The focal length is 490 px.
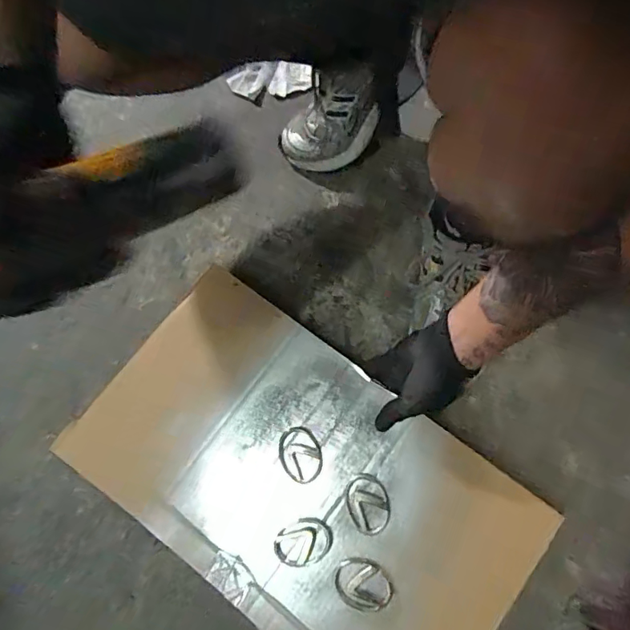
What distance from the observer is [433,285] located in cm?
59.9

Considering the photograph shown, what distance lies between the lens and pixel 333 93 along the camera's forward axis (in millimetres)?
656

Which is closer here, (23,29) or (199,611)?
(23,29)

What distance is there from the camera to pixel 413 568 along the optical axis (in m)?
0.530

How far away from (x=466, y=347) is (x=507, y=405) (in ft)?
0.596

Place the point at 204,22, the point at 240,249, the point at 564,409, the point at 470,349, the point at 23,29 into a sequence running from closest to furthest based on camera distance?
the point at 23,29
the point at 470,349
the point at 204,22
the point at 564,409
the point at 240,249

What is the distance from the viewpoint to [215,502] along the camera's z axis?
1.872 ft

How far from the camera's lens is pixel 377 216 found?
718mm

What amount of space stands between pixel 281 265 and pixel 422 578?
0.420 m

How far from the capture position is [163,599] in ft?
1.801

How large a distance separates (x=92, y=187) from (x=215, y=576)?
0.456 meters

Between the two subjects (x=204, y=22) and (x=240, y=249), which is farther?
(x=240, y=249)

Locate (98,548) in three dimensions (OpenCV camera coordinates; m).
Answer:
(-0.249, 0.269, 0.569)

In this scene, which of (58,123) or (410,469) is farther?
(410,469)

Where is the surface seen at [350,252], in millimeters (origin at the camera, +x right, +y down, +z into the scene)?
(51, -89, 700)

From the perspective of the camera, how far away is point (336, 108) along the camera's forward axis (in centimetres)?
67.1

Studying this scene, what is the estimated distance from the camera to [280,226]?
2.352 feet

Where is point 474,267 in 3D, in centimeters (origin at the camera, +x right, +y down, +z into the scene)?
(18.8, -5.6, 57.6)

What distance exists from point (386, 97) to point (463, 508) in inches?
21.33

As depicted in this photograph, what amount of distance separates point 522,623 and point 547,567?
6.7 cm

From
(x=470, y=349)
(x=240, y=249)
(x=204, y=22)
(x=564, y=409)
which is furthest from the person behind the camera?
(x=240, y=249)

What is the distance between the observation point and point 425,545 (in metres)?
0.537

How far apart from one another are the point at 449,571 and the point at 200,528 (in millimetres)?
279
